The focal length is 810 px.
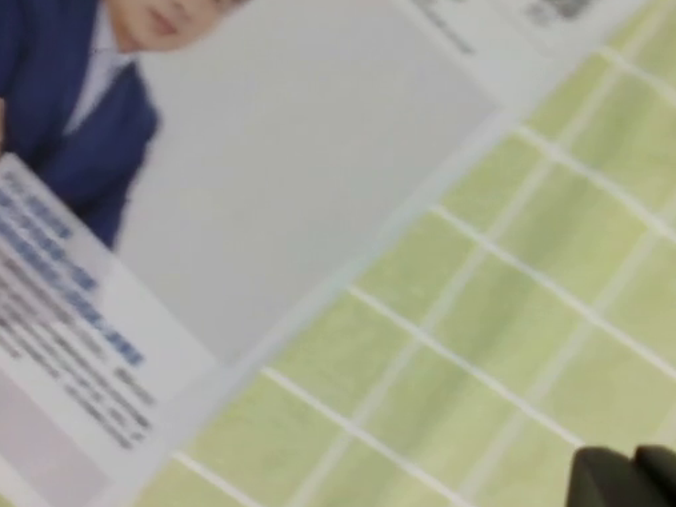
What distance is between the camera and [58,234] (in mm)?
275

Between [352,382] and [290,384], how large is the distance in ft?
0.073

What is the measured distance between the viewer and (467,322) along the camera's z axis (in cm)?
29.0

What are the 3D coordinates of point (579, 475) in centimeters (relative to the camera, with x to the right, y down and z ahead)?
(3.3, 3.0, 11.1)

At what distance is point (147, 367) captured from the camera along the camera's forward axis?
0.273 metres

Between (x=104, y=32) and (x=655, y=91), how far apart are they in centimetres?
19.9

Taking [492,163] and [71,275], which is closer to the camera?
[71,275]

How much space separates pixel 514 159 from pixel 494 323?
2.36 inches

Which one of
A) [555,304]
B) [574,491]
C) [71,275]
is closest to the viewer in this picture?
[574,491]

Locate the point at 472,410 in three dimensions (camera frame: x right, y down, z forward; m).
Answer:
(0.048, 0.056, 0.287)

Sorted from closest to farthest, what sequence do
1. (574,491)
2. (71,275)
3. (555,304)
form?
1. (574,491)
2. (71,275)
3. (555,304)

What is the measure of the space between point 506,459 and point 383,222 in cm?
9.5

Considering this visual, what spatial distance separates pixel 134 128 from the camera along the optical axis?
28.2 cm

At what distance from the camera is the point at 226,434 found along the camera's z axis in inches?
10.84

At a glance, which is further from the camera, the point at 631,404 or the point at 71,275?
the point at 631,404

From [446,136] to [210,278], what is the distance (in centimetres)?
9.9

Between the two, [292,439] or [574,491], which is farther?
[292,439]

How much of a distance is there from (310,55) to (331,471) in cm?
14.7

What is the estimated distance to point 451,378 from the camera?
0.942ft

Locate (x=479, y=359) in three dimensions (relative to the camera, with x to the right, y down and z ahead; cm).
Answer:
(5.0, 3.8, 28.9)

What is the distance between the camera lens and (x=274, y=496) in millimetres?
275

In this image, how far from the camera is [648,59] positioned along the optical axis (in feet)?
1.007

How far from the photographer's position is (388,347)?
11.25 inches
